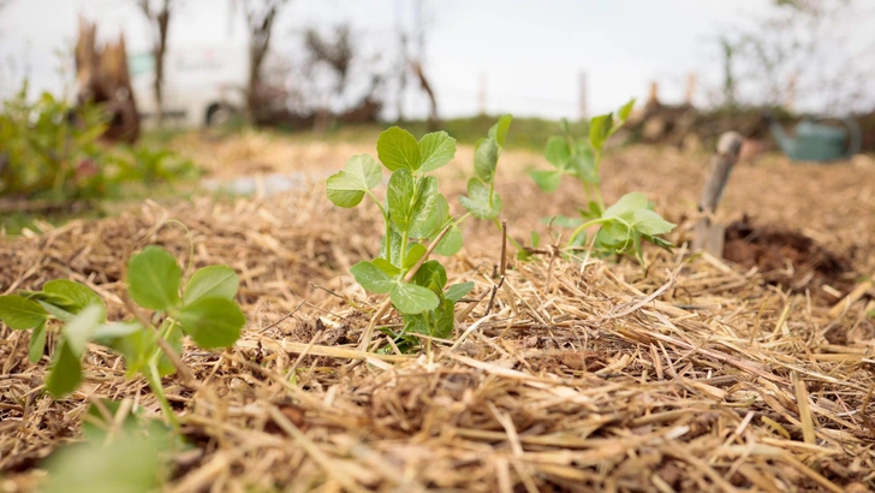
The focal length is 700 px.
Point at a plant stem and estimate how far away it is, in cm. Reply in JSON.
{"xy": [160, 393], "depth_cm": 35.2}
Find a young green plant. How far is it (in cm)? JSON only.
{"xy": [418, 221], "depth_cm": 44.6}
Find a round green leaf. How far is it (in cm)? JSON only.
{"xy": [212, 322], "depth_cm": 35.6}
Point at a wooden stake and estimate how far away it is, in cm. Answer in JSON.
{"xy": [714, 194], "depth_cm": 88.2}
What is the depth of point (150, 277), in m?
0.347
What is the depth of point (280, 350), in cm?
43.4
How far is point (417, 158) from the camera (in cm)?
45.2
